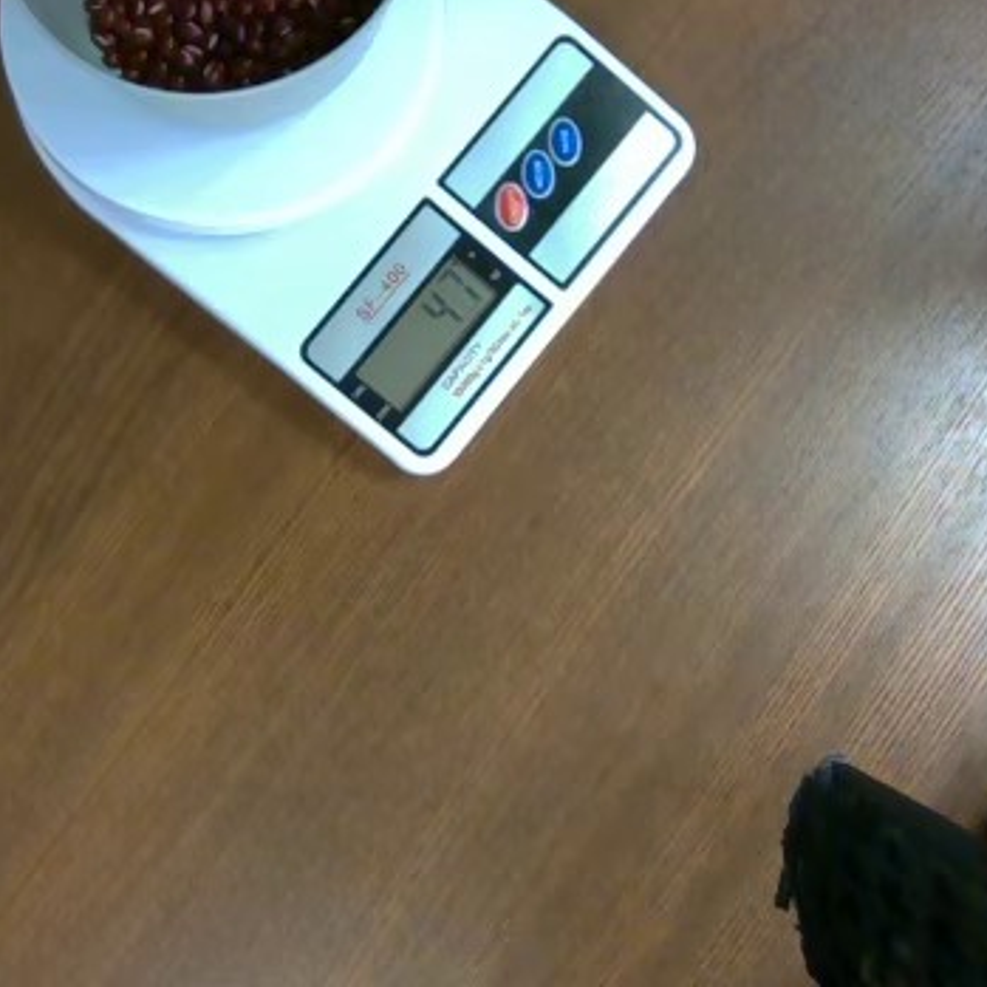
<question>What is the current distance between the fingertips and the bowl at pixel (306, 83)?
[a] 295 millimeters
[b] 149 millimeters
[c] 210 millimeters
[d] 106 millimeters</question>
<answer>c</answer>
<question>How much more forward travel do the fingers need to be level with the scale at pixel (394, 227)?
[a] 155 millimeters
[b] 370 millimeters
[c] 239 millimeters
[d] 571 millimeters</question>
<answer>c</answer>
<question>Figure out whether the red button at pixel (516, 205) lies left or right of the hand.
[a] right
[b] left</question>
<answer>a</answer>
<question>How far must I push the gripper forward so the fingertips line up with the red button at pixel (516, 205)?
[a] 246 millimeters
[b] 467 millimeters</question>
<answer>a</answer>
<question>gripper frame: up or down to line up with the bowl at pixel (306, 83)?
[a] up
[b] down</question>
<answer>a</answer>
